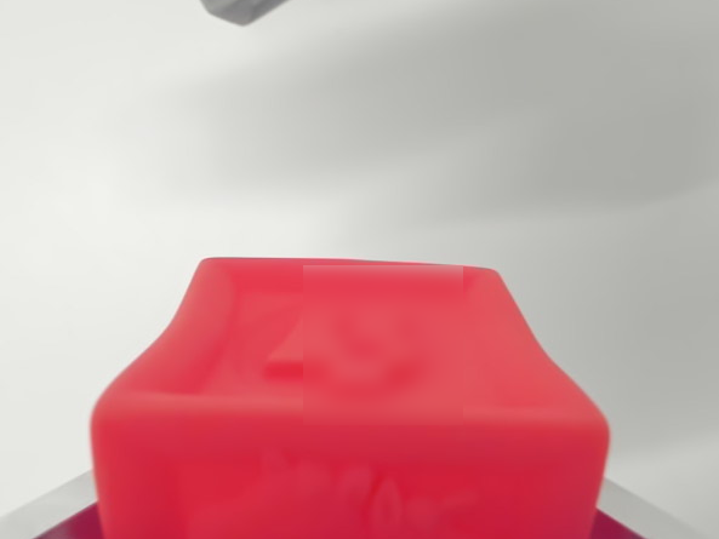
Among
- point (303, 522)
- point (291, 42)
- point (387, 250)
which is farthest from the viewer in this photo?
point (387, 250)

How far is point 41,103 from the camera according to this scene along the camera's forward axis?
23.5 cm

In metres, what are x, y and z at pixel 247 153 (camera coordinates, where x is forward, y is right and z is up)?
(0.240, -0.044, 0.046)

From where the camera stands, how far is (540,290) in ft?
0.843

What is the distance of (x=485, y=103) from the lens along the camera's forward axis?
234mm

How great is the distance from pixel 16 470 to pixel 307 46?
0.759ft

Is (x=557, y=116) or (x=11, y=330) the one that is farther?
(x=11, y=330)

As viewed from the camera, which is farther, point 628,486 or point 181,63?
point 628,486

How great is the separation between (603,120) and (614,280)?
6.6 centimetres

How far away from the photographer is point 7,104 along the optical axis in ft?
0.772

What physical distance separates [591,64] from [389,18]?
7.7 cm

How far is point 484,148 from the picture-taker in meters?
0.239

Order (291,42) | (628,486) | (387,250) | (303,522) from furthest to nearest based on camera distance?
(628,486) > (387,250) > (291,42) > (303,522)

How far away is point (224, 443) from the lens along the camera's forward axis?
6.6cm

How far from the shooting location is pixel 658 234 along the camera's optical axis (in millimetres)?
249

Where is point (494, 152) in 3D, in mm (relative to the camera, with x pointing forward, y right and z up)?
(239, 52, 46)

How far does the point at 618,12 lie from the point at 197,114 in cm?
16.0

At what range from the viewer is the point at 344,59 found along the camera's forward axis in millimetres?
229

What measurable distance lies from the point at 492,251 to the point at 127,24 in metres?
0.164

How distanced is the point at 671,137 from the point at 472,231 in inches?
3.26

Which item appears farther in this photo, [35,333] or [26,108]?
[35,333]

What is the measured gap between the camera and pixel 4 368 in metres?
0.270

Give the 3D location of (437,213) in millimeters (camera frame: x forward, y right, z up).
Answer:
(247, 31, 22)
